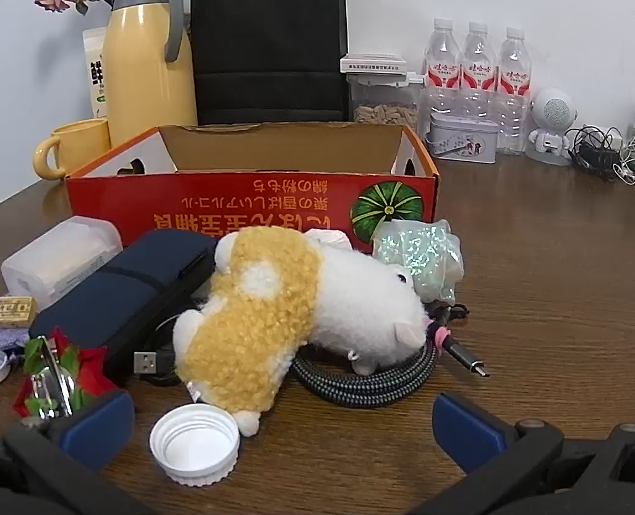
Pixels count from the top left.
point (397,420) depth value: 224 mm
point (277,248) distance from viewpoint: 232 mm
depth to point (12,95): 890 mm
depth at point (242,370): 203 mm
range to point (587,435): 205 mm
